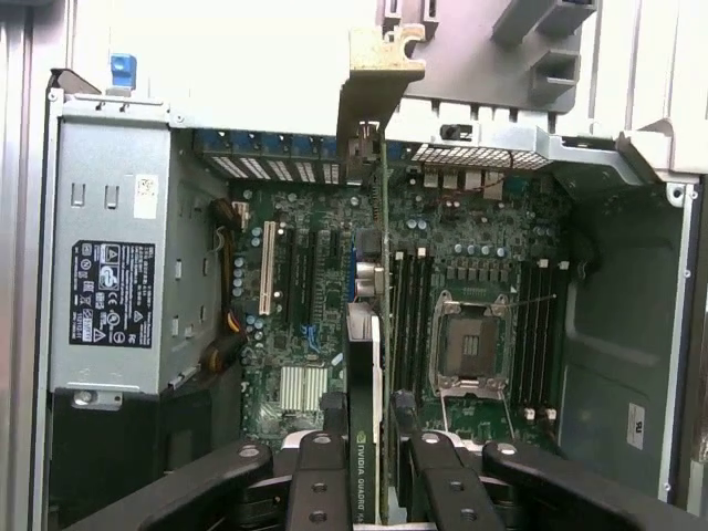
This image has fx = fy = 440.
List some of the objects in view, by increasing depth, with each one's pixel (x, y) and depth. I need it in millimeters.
grey power supply: [135, 289], 264 mm
green motherboard: [294, 261], 406 mm

